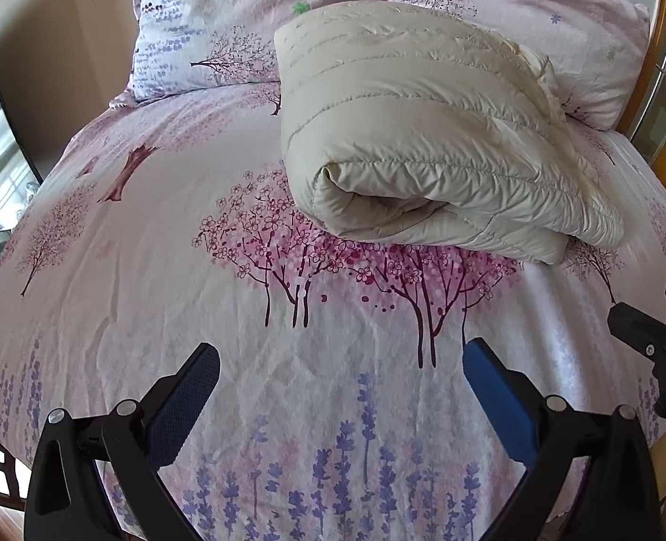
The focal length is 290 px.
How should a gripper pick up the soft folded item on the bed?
Pinch a thick fold and lift slowly.
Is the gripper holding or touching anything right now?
No, its jaws are open and nothing is between them.
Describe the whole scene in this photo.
A cream quilted item lies folded on a bed, in front of patterned pillows. The pale bedding is printed with pink trees and purple flowers. Two black gripper fingers with dark blue pads reach in from the bottom of the view.
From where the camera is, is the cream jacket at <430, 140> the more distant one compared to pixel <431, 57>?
no
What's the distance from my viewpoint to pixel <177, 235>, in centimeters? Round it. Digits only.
21
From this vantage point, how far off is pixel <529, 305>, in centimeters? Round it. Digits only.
17
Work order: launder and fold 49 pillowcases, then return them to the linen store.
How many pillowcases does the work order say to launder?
The work order says to launder 49 pillowcases.
